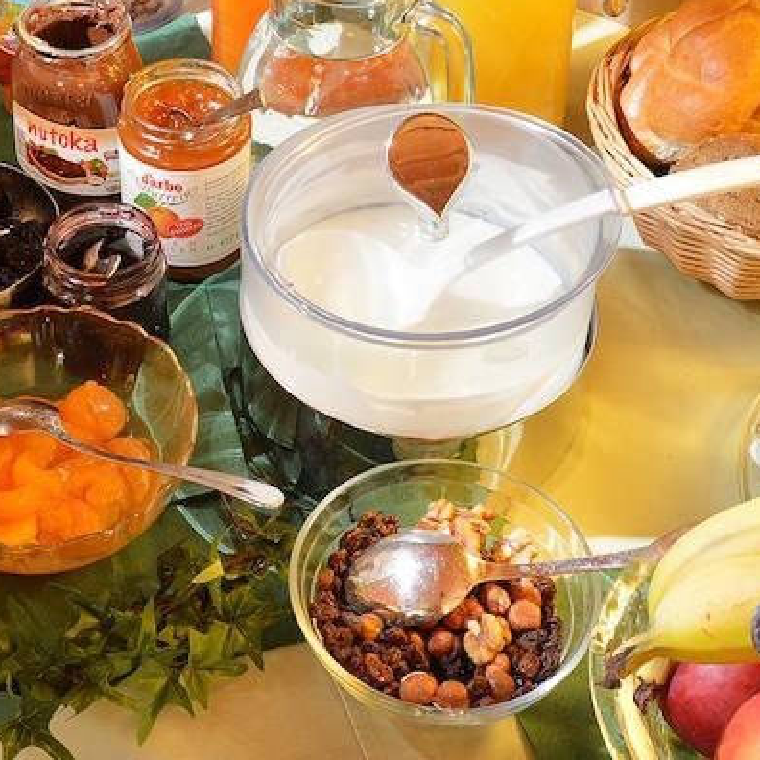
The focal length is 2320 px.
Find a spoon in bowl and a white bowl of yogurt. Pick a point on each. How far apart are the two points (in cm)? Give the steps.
Spoon in bowl: pixel (628, 204), depth ≈ 124.1 cm
White bowl of yogurt: pixel (398, 281), depth ≈ 129.1 cm
Gap in the image plane ≈ 12.9 cm
Depth gap = 129.1 - 124.1 = 5.0 cm
Straight-line distance = √(gap in the image plane² + depth gap²) = √(12.9² + 5.0²) = 13.8 cm
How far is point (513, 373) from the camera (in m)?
1.23
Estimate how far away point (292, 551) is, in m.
1.23
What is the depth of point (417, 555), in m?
1.21
